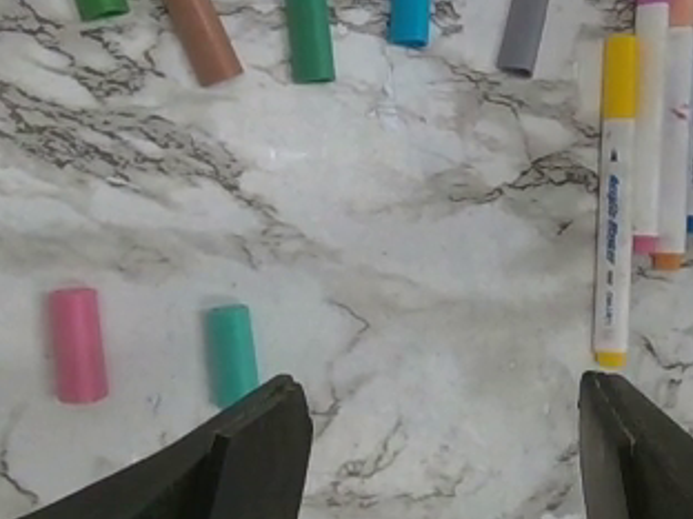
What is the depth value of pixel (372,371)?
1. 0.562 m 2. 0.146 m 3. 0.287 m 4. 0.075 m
3
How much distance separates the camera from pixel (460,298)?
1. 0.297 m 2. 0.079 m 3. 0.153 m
1
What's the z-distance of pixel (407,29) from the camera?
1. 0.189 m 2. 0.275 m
2
